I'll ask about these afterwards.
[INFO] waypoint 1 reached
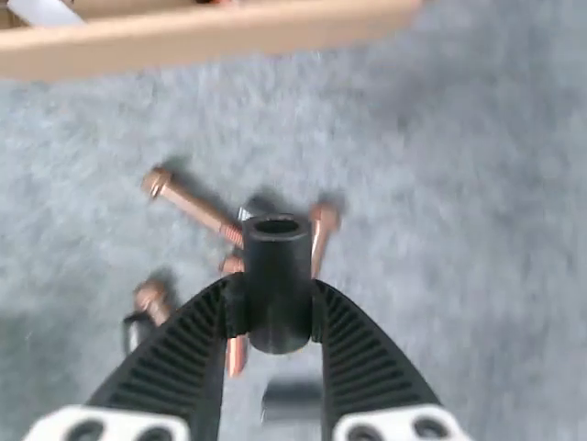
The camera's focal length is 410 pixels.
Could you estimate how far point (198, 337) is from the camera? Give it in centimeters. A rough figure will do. 10
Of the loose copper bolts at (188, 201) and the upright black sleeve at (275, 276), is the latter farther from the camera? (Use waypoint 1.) no
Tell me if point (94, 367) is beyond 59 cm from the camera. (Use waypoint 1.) no
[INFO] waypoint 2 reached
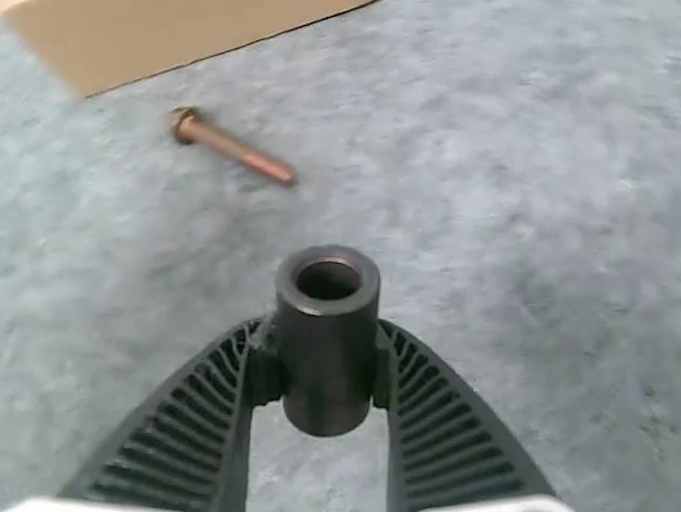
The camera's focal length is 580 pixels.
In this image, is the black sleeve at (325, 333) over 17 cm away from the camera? no
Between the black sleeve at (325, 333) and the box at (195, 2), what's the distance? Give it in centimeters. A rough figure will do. 25
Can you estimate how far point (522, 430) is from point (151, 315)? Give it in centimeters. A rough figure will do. 17
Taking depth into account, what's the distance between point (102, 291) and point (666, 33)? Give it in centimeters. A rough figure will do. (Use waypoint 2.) 29
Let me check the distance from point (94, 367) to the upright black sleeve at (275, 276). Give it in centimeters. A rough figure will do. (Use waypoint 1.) 19
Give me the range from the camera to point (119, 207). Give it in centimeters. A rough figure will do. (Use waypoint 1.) 23
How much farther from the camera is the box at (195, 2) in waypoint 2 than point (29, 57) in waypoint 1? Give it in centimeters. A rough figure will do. 13
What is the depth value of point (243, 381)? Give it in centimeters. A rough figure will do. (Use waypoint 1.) 25
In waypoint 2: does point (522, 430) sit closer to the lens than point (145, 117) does yes
